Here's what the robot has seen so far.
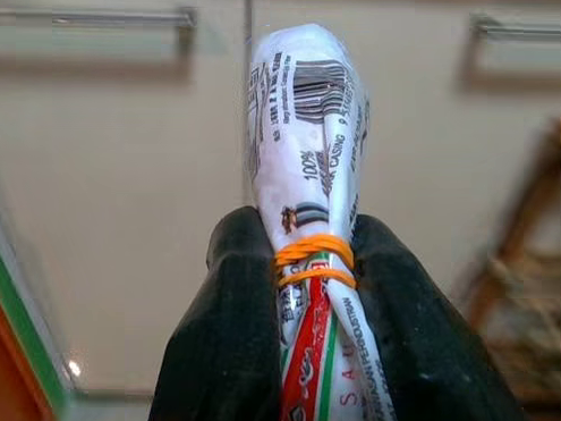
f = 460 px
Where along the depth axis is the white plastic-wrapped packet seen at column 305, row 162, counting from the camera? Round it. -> Around 9 centimetres
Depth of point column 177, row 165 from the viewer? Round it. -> Around 45 centimetres
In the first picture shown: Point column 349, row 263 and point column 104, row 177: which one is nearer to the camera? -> Point column 349, row 263
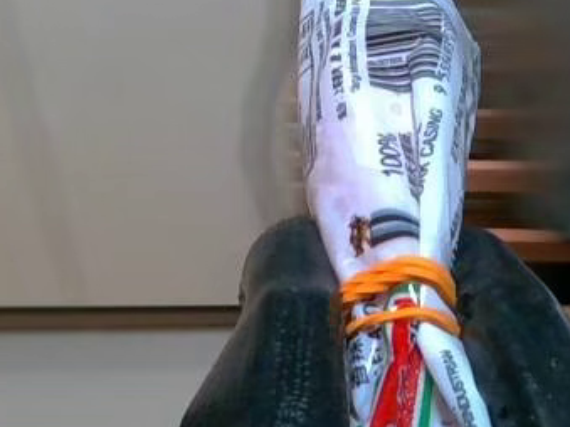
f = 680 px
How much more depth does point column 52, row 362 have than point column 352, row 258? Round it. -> Around 90 centimetres
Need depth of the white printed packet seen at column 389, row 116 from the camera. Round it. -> Around 9 centimetres
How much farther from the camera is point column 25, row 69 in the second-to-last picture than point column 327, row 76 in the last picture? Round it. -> 29 centimetres
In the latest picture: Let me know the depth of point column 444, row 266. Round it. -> Around 8 centimetres
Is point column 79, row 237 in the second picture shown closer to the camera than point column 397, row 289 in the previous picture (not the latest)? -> No
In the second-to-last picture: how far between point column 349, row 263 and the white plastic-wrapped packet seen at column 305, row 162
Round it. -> Around 2 centimetres
